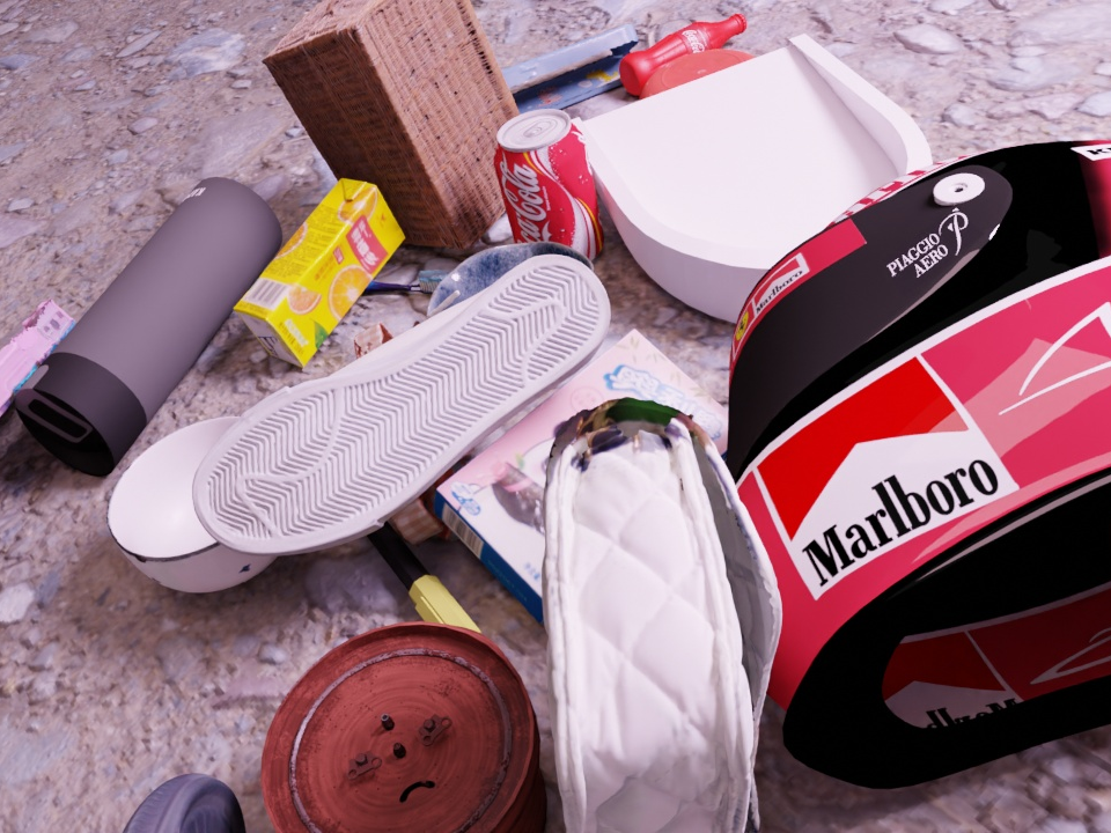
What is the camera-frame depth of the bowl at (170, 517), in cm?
63.1
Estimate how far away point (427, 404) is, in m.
0.53
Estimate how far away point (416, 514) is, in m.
0.63
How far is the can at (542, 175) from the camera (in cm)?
74.8
